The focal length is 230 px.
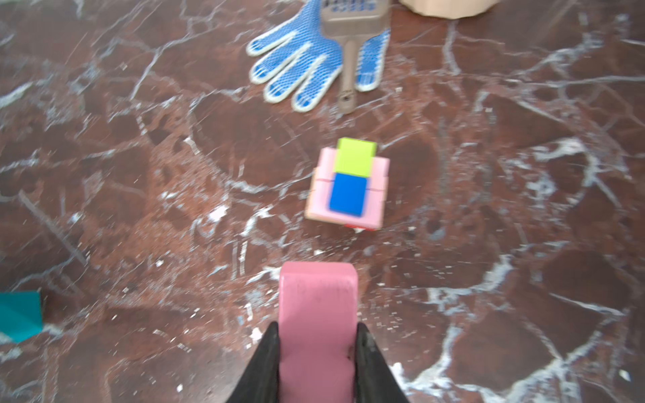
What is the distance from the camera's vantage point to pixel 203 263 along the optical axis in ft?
0.794

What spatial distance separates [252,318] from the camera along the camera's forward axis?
0.224m

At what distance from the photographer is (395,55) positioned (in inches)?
11.28

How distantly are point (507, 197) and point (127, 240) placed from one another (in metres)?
0.412

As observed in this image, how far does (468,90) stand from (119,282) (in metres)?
0.440

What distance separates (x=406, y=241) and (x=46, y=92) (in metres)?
0.512

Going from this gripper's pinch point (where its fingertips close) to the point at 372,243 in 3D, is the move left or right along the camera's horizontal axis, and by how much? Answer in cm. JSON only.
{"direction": "right", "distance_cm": 6.0}

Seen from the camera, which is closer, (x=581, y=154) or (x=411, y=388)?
(x=411, y=388)

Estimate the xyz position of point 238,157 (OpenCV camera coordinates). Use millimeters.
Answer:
(-90, -50, 270)

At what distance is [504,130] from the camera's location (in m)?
0.252

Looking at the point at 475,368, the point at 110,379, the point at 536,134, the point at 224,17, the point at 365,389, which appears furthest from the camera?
the point at 224,17

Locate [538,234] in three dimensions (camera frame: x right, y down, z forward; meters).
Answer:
(0.219, 0.029, 0.223)

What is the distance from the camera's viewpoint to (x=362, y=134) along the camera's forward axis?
10.37 inches

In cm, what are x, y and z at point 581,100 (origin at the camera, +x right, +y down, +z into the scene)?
(29.7, -10.7, 25.3)

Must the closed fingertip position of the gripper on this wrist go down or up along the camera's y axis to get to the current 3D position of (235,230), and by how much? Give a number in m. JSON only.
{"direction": "up", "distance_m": 0.022}

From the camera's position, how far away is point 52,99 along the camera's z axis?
0.316 meters

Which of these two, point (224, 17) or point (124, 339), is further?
point (224, 17)

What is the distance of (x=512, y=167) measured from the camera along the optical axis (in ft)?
0.790

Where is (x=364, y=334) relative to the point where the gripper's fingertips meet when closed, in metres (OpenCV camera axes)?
(0.019, -0.005, -0.010)

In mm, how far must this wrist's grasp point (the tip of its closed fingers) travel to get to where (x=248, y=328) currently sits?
157

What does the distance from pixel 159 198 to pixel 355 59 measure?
0.280m

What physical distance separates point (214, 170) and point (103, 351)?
0.204m

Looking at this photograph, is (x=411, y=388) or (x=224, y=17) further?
(x=224, y=17)

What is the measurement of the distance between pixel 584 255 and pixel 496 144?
125 millimetres

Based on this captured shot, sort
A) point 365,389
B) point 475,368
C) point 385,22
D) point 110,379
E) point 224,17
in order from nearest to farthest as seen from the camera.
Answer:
point 365,389, point 475,368, point 110,379, point 385,22, point 224,17

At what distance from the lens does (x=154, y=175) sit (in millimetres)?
273

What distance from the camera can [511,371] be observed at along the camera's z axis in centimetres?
19.7
